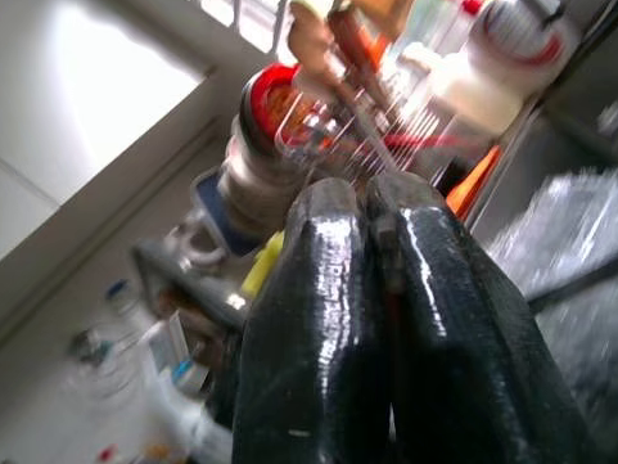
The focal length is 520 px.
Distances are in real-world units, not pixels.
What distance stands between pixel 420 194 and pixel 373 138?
0.710 metres

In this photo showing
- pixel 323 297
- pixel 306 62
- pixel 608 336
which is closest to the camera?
pixel 323 297

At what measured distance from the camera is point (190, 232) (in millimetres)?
1339

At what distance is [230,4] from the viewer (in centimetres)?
114.2

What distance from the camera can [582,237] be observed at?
0.708 feet

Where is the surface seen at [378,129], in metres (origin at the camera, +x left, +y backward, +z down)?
(-0.110, -0.803, -0.163)

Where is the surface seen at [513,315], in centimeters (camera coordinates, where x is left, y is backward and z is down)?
(-2.5, -6.2, 1.0)

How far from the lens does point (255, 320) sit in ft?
0.218

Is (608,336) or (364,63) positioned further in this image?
(364,63)

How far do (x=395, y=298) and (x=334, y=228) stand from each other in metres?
0.012

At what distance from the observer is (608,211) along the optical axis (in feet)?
0.686

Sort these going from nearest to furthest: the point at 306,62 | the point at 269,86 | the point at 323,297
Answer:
the point at 323,297 → the point at 306,62 → the point at 269,86

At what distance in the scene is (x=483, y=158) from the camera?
712 mm

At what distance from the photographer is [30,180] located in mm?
1047

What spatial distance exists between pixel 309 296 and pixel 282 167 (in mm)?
933

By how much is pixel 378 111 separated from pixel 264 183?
349 millimetres

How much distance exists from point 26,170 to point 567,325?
3.614ft

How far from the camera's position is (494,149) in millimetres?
706

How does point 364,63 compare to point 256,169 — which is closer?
point 364,63

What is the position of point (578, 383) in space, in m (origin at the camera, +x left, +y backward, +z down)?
(-0.097, -0.184, 0.055)

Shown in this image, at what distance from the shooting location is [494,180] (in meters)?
0.635

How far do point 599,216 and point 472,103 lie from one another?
54.2 cm
